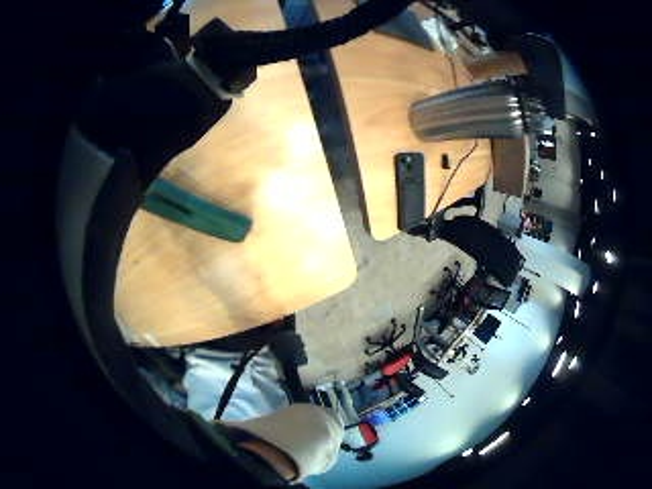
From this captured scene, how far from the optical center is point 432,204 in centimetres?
28.2

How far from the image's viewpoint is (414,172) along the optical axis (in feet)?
0.74

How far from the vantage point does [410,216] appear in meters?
0.25

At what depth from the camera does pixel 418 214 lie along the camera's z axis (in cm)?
25.3
